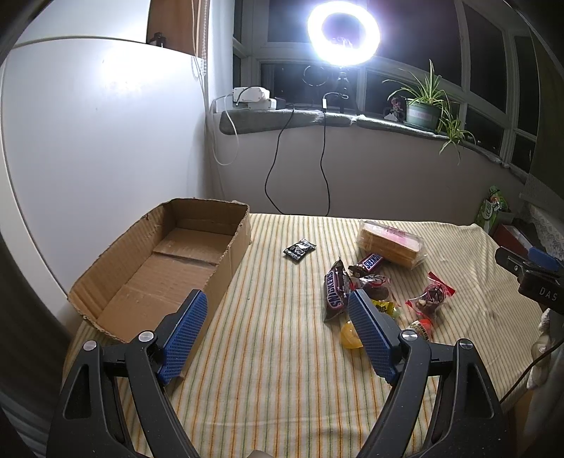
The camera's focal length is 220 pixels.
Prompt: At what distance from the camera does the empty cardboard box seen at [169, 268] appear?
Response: ~294 mm

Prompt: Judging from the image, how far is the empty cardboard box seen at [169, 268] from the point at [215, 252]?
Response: ~77 mm

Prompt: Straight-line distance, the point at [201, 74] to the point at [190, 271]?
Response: ~593 mm

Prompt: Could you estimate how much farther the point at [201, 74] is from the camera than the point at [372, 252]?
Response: ~193 mm

